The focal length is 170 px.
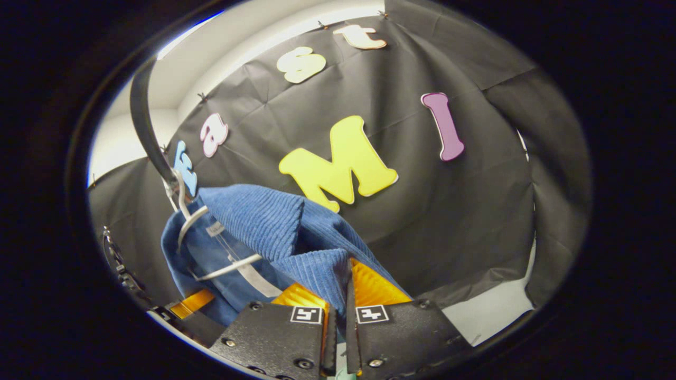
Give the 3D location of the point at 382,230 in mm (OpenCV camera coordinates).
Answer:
(157, 151, 593)

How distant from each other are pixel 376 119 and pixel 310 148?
9.68 inches

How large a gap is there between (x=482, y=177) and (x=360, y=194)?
52.3 cm

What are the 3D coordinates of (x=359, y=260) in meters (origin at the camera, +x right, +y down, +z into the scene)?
(0.017, 0.064, 0.131)

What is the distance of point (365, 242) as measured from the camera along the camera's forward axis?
0.614 m

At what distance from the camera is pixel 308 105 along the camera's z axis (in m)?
0.518

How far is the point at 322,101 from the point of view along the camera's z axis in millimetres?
510

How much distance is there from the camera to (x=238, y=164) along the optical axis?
592 millimetres

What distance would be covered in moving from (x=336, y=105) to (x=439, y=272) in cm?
97.3

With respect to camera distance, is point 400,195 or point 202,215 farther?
point 400,195

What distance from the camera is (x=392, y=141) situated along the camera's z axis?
0.512 m

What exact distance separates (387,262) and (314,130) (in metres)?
0.655

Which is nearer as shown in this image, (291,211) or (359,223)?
(291,211)

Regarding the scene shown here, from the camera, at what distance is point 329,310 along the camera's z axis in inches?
2.75

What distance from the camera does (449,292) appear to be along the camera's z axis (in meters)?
0.719

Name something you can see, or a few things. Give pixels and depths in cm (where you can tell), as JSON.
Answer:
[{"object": "jacket", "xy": [264, 221], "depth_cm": 11.6}, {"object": "pale floor strip", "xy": [491, 311]}, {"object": "rail", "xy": [143, 124]}]

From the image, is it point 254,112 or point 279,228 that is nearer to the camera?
point 279,228

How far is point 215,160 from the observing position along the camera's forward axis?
0.607 meters
